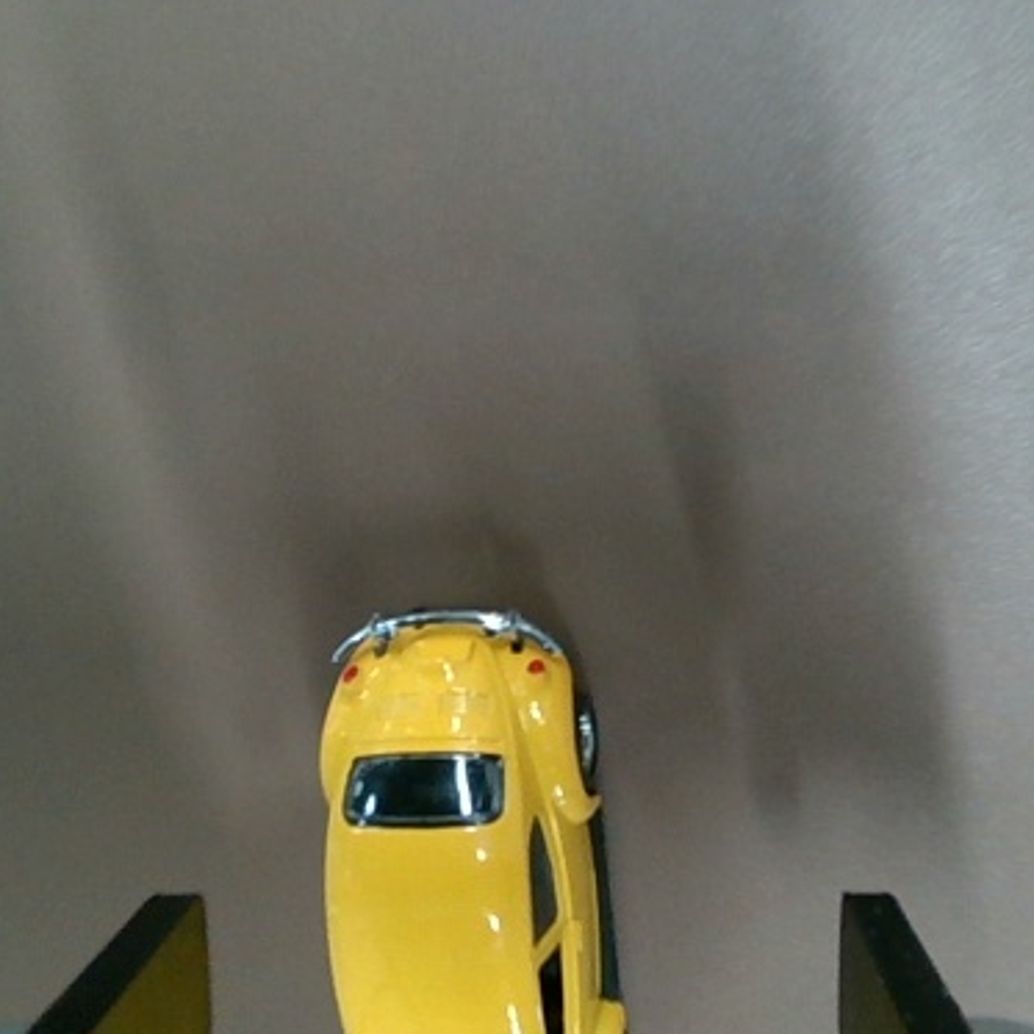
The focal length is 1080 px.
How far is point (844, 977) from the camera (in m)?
0.15
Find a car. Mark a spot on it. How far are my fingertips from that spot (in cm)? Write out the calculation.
Where the fingertips would meet: pixel (526, 914), depth ~ 16.4 cm
Car: pixel (469, 927), depth ~ 16.8 cm
Ahead = object depth - fingertip depth = 16.8 - 16.4 = 0.4 cm
Right of the fingertips ~ -0.9 cm
Down from the fingertips ~ 0.4 cm
Straight-line distance = sqrt(ahead**2 + right**2 + down**2) = sqrt(0.4**2 + (-0.9)**2 + 0.4**2) = 1.1 cm
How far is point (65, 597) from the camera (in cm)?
20.4
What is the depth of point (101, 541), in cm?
20.1
